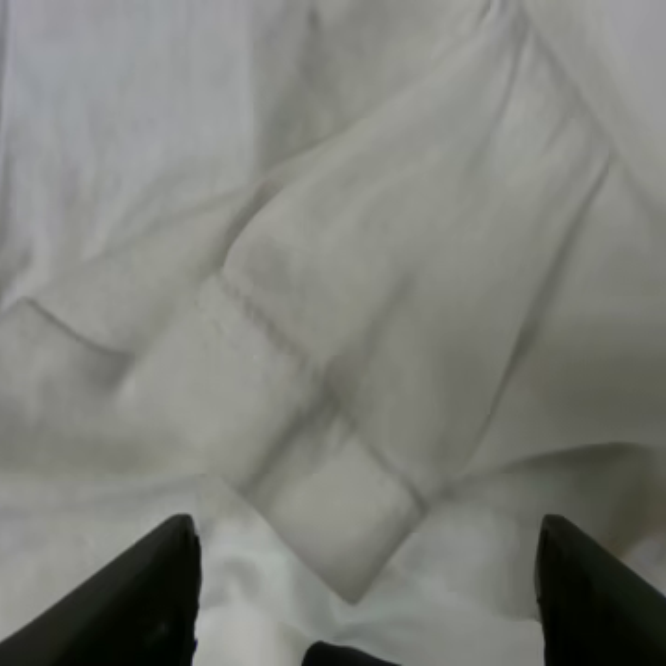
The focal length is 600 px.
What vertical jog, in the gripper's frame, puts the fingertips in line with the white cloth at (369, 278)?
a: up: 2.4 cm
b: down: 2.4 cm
a
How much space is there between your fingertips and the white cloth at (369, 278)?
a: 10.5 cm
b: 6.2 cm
b
